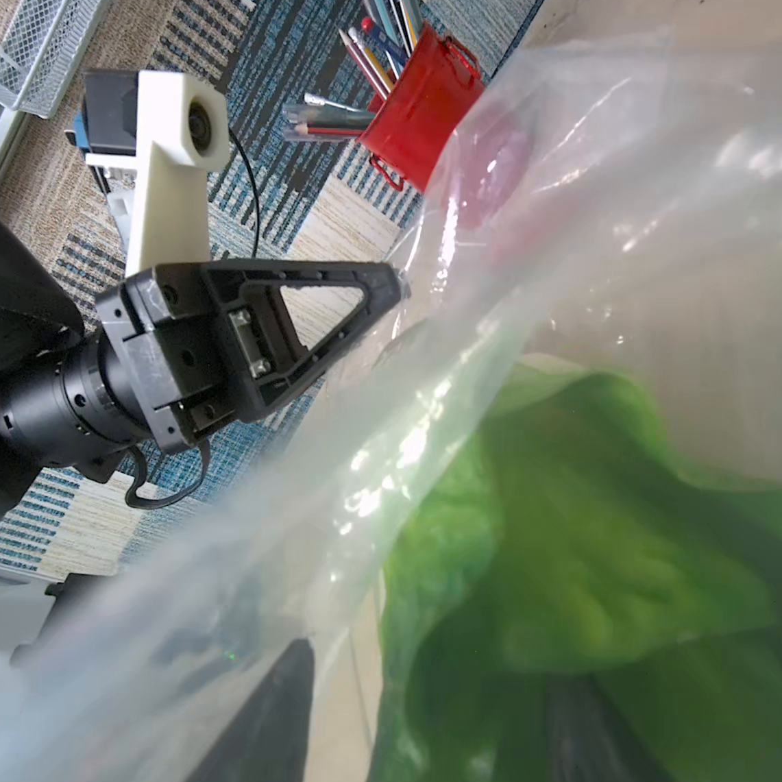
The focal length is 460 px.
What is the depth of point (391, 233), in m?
0.621
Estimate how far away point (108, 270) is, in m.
0.543
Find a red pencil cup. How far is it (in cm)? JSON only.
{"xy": [438, 86], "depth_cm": 32.6}
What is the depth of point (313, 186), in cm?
57.5
